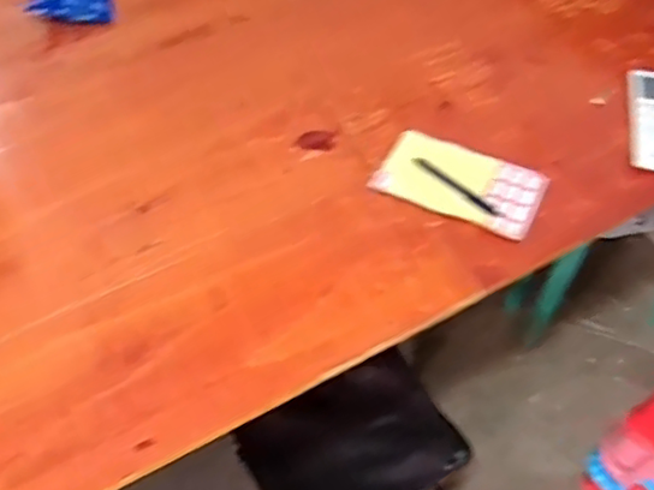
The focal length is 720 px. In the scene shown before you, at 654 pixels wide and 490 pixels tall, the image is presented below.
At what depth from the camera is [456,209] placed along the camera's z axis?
87.9cm

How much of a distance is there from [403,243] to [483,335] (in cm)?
69.3

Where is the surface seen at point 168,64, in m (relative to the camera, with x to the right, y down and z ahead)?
(-0.222, -0.255, 1.016)

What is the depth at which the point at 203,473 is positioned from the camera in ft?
4.22

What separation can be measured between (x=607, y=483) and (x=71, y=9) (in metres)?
1.14

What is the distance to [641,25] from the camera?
1.06m

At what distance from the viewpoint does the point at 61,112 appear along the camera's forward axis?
0.98 metres

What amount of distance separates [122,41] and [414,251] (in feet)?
1.81

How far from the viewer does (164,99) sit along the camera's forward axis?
3.211ft

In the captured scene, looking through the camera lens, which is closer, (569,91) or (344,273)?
(344,273)

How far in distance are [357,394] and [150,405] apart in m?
0.45

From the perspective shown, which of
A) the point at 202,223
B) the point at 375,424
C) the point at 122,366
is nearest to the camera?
the point at 122,366

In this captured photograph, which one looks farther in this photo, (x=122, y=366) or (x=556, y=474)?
(x=556, y=474)

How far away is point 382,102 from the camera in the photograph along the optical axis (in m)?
0.98

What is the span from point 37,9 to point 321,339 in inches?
25.90

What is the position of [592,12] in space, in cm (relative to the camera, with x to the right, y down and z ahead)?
(40.0, -35.1, 106.7)

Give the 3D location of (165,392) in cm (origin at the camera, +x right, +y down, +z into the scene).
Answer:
(-16.7, 15.2, 74.7)

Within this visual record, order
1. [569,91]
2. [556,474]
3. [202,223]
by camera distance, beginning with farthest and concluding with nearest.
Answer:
[556,474] → [569,91] → [202,223]

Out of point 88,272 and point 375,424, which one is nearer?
point 88,272

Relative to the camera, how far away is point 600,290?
4.885 feet

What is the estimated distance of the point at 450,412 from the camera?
138.0 centimetres

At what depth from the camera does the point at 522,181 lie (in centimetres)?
88.9

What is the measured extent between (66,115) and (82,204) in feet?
0.52
